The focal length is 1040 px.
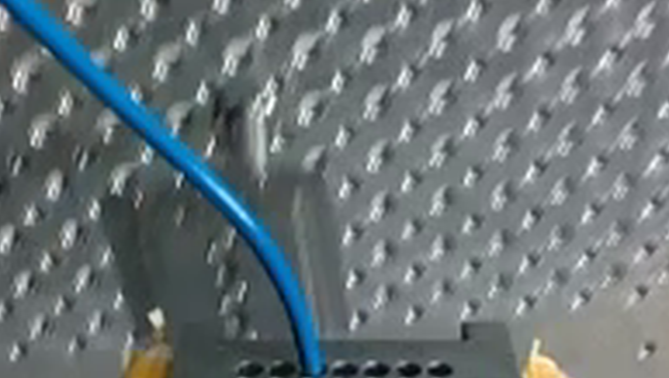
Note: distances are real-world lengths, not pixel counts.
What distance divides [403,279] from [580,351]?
0.263ft

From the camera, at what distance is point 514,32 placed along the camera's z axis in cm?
31.0

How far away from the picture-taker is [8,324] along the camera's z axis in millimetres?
358

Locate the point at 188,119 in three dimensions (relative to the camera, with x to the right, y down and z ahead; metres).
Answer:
(-0.044, -0.021, 0.316)

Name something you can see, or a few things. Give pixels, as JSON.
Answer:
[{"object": "grey forked bracket", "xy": [164, 254]}, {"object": "blue cable", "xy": [39, 39]}]

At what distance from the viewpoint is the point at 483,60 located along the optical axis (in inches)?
12.40

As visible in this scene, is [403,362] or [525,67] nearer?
[403,362]

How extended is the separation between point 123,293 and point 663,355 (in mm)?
203

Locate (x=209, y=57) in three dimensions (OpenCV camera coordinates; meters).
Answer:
(-0.036, -0.038, 0.304)

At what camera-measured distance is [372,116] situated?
12.63 inches

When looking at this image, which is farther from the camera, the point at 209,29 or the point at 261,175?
the point at 261,175

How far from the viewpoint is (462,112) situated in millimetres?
322

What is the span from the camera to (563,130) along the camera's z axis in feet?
1.08

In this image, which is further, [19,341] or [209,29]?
[19,341]

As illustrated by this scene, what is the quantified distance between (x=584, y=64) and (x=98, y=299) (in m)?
0.18

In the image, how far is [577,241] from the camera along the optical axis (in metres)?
0.36

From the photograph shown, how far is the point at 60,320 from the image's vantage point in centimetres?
35.9

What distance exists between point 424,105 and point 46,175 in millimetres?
118
